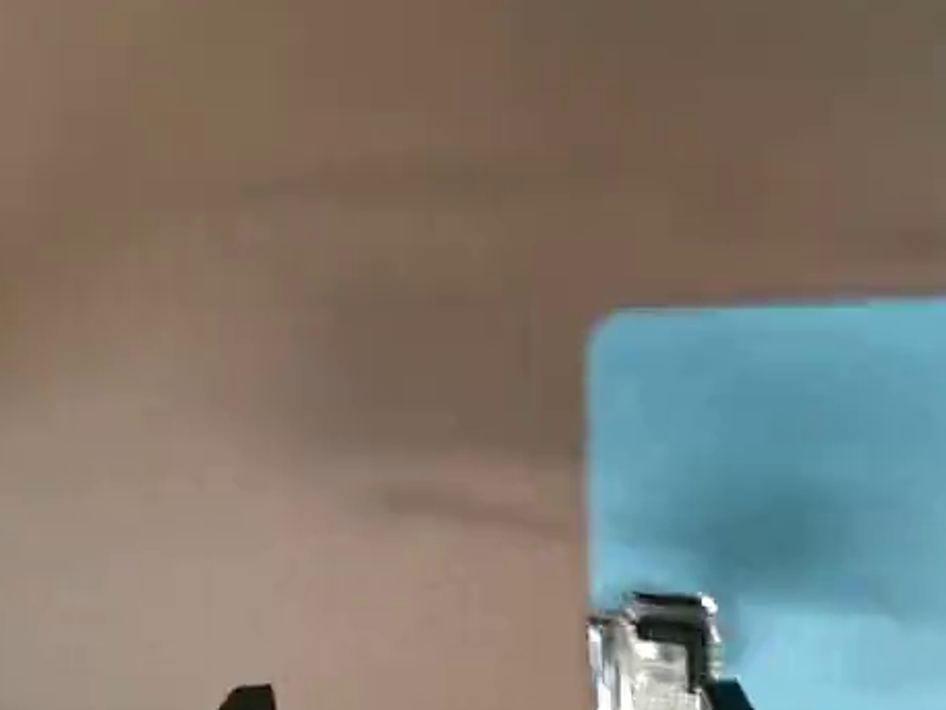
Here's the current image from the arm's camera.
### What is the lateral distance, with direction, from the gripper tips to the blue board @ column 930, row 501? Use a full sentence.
For the fingers to line up with the blue board @ column 930, row 501, the hand should shift 0.086 metres to the right.

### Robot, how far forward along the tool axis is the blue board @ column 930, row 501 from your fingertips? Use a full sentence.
Along the gripper's pointing direction, the blue board @ column 930, row 501 lies ahead of the fingertips by 0.007 metres.

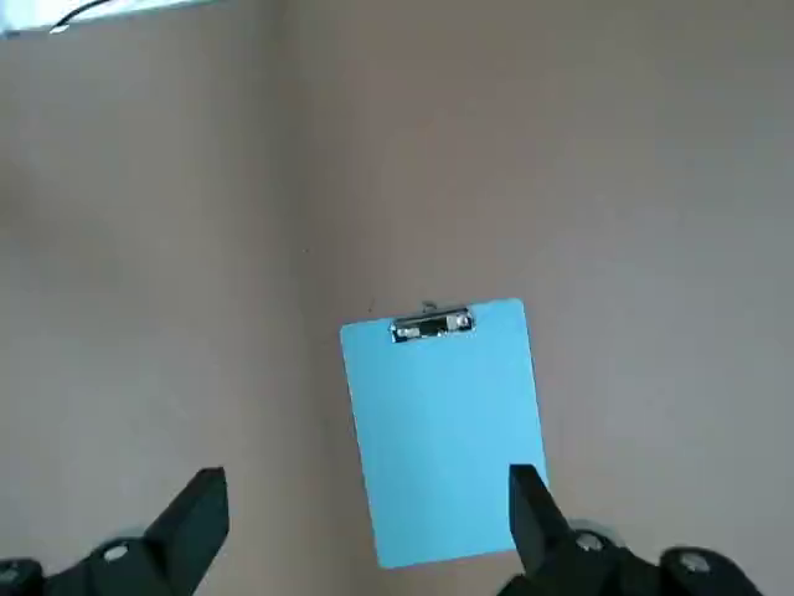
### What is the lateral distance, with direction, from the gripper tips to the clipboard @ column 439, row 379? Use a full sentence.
For the fingers to line up with the clipboard @ column 439, row 379, the hand should shift 0.056 metres to the right.

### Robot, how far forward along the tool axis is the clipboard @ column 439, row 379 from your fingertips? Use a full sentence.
Along the gripper's pointing direction, the clipboard @ column 439, row 379 lies ahead of the fingertips by 0.414 metres.

